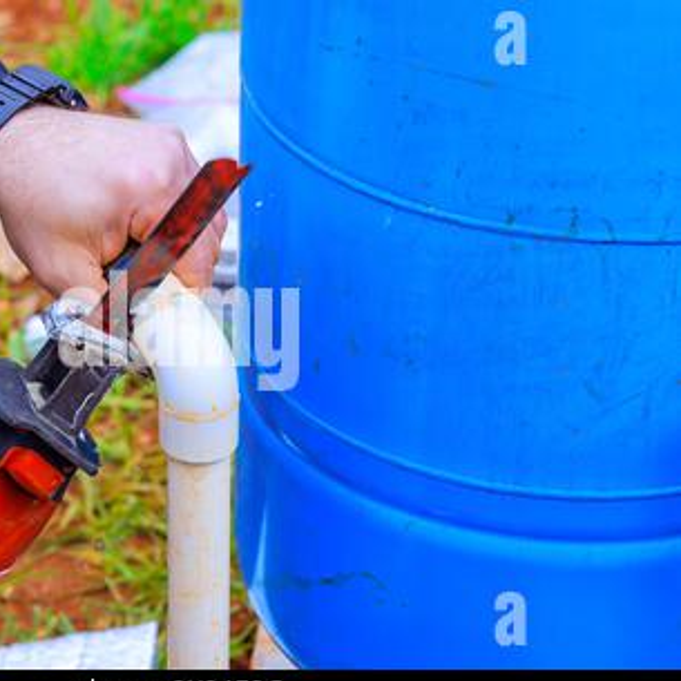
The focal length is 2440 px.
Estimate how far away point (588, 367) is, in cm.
121.9
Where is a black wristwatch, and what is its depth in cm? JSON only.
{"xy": [1, 114], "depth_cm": 124.9}
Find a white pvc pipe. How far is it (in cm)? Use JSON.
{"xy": [193, 465], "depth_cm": 117.3}
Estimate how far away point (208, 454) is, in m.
1.167
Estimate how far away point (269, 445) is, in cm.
137.9
